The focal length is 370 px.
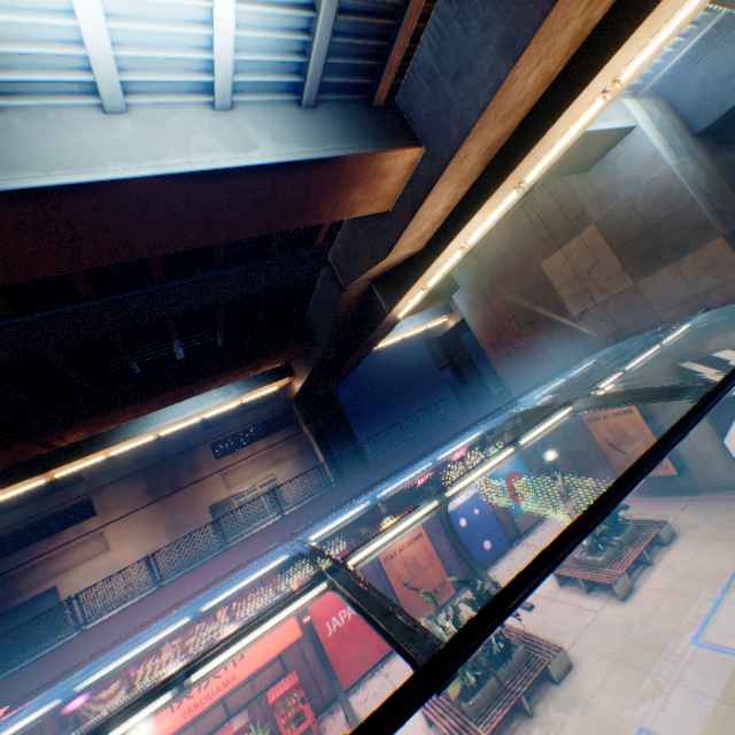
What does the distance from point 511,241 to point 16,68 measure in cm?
1860

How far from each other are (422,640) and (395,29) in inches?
392

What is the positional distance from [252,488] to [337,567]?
105 feet

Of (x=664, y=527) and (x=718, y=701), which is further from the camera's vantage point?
(x=664, y=527)

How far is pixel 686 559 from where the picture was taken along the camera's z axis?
1238cm

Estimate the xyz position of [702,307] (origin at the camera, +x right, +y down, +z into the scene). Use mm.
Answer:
(12269, -2210, 13469)

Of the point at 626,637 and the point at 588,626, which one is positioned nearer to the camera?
the point at 626,637

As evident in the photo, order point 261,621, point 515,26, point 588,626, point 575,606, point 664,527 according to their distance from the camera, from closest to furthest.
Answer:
point 261,621, point 515,26, point 588,626, point 575,606, point 664,527

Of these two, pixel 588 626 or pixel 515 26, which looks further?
pixel 588 626

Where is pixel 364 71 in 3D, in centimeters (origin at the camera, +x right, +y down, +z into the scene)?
(-6, -633, 786)

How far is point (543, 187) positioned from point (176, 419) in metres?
21.6

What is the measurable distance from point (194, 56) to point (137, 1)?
39.0 inches

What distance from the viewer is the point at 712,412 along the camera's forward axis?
13.6 m

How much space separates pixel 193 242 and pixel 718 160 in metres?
19.9

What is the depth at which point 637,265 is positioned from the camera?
14.7 meters

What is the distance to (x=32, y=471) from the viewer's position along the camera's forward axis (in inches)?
670

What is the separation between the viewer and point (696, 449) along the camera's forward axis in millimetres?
15266

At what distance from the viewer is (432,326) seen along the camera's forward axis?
30781 millimetres

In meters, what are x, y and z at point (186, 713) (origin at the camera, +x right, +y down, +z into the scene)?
(-6.13, 11.73, 12.45)

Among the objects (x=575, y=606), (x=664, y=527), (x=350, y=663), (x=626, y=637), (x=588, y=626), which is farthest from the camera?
(x=350, y=663)

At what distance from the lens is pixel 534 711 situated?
994 centimetres

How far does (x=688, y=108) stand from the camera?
47.7 ft

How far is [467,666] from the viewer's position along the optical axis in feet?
35.6
